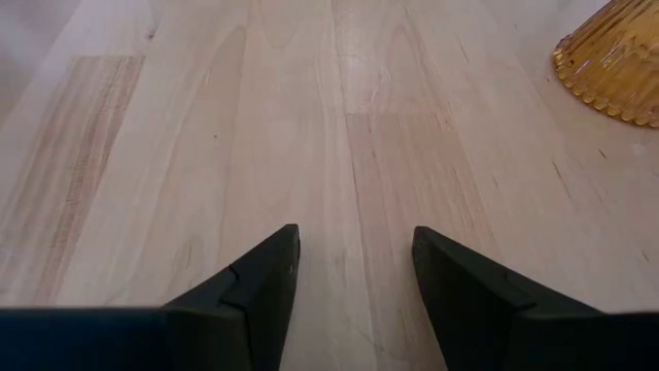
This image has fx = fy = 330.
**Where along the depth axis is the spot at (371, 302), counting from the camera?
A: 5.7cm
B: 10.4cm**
B

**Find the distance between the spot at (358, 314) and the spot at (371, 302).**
0.6cm.

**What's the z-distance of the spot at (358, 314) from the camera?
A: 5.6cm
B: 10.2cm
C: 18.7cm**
B

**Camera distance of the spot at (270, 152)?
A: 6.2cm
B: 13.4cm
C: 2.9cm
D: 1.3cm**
B

